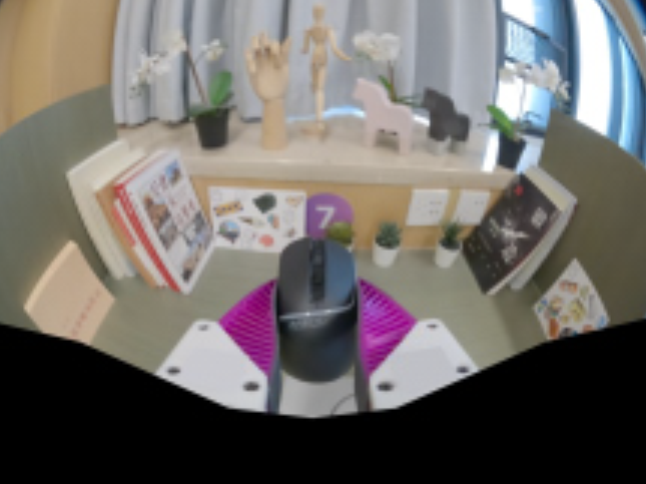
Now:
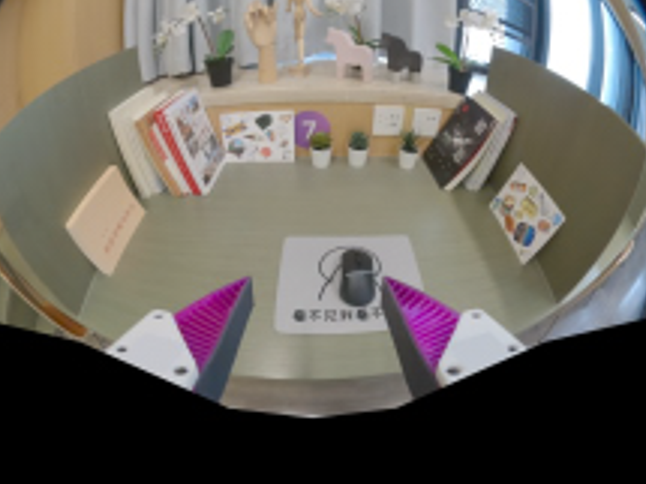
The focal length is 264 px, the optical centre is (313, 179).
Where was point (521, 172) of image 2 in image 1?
[573, 270]
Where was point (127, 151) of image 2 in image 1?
[91, 224]
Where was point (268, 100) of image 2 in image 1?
[272, 176]
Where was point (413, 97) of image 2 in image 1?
[460, 178]
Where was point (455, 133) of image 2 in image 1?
[505, 223]
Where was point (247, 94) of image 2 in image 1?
[244, 166]
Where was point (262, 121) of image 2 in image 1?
[263, 203]
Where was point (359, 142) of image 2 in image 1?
[389, 238]
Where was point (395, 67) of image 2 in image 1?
[438, 136]
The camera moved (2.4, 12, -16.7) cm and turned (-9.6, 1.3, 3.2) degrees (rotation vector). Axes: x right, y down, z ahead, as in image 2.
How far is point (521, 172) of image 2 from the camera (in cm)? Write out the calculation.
In image 1: (573, 270)
Lens distortion: too large to triangulate
Estimated depth ≈ 48.2 cm
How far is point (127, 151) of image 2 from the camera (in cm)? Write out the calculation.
In image 1: (91, 224)
Lens distortion: too large to triangulate
Estimated depth ≈ 53.5 cm
